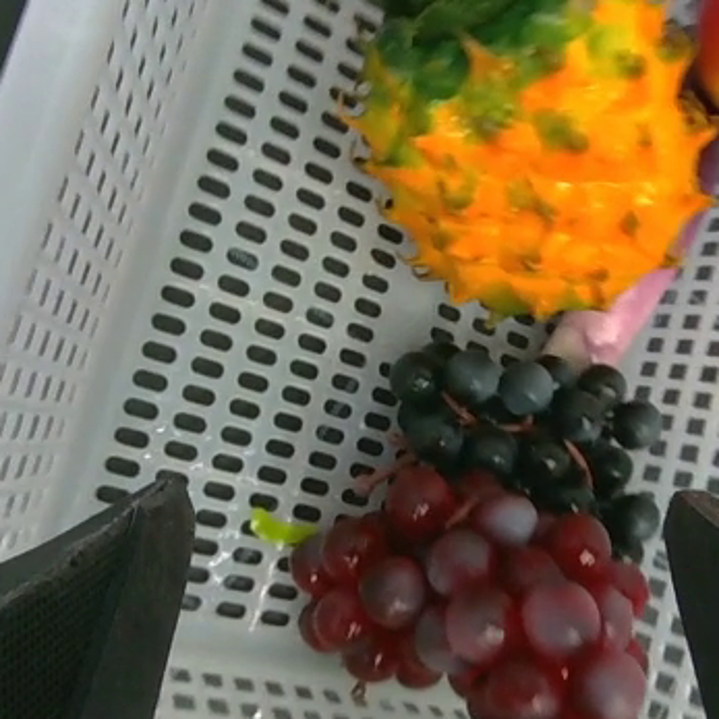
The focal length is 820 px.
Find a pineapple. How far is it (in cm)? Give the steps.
Location: (535, 135)
Edges: (367, 141), (656, 6)
Size in the image = √((656 - 367)² + (141 - 6)²) = 319 px
Real size ≈ 8.5 cm
Depth = focal length · real size / size in the image = 820 · 8.5 / 319 = 21.8 cm
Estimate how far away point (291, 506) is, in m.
0.279
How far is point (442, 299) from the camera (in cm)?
30.2
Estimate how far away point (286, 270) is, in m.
0.277
